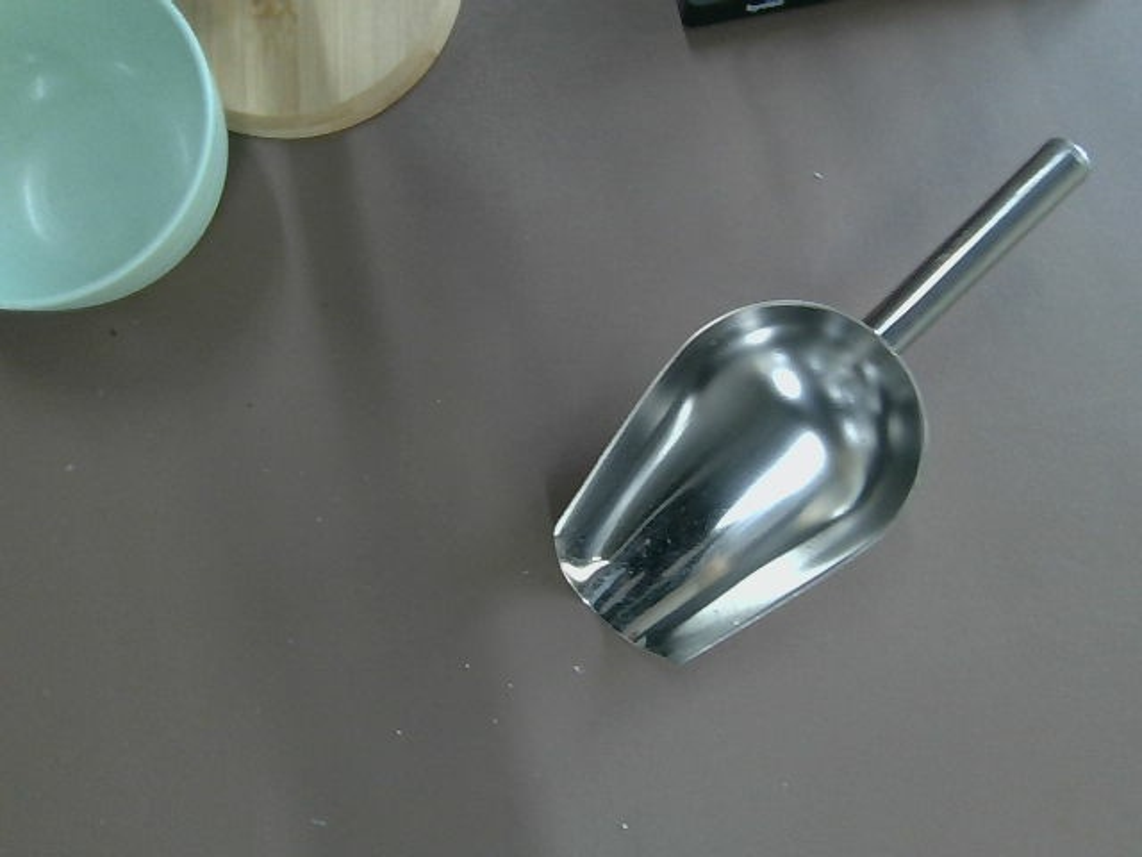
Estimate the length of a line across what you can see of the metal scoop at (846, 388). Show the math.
Physical size ≈ 7.8 cm
Edge pixels: (744, 308), (922, 447)
Size in the image = √((922 − 744)² + (447 − 308)²) = 226 px
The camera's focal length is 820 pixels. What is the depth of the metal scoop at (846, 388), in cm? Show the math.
Distance = focal length × physical size / size in the image = 820 × 7.8 / 226 = 28.3 cm
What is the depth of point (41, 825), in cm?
32.7
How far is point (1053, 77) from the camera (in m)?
0.34
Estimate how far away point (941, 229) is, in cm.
33.9
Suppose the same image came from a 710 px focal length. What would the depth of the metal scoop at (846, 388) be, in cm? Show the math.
Distance = focal length × physical size / size in the image = 710 × 7.8 / 226 = 24.5 cm
